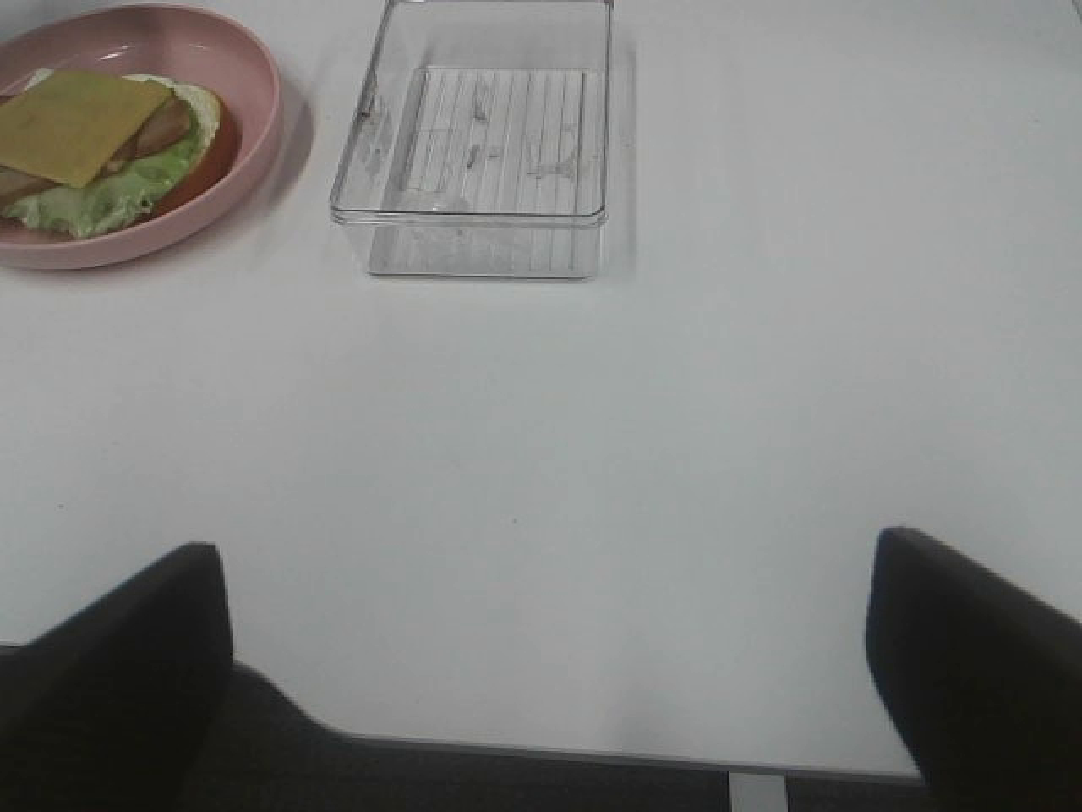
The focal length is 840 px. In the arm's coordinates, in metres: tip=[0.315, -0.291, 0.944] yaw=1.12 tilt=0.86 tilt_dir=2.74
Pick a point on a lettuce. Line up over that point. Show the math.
Lettuce: pixel (114, 202)
Where the gripper would land: (558, 738)
Error right in the image ~ -0.227 m
Error up in the image ~ 0.257 m
Image right, in the arm's axes = (cos(yaw), sin(yaw)) = (cos(1.12), sin(1.12)) = (0.436, 0.900)
Image up, in the arm's axes = (-sin(yaw), cos(yaw)) = (-0.900, 0.436)
Move = error right * image right + error up * image up = -0.227 * (0.436, 0.900) + 0.257 * (-0.900, 0.436) = (-0.330, -0.092) m
New position = tip + move = (0.315, -0.291) + (-0.330, -0.092) = (-0.015, -0.383) m
Distance to move = sqrt((-0.330)**2 + (-0.092)**2) = 0.343 m
Lined up before the move (within 0.02 m)? 0.343 >= 0.02, so no
